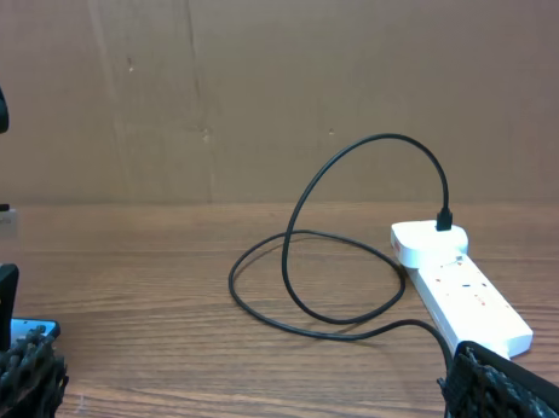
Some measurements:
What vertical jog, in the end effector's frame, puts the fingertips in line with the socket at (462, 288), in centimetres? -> down by 14.1
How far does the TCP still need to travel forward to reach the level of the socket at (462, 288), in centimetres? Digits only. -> 23.2
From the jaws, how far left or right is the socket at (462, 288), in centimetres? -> right by 18.5
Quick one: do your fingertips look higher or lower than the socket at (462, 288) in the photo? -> lower
